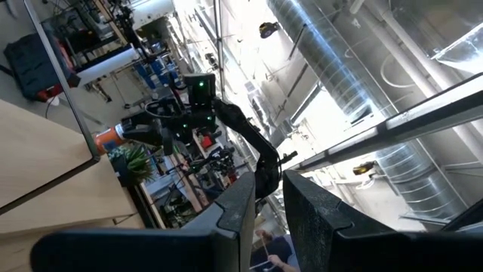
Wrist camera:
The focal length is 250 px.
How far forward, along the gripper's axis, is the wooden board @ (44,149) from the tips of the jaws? Estimated 10 inches.
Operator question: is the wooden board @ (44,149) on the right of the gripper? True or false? False
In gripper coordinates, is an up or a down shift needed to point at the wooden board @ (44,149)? Shift down.
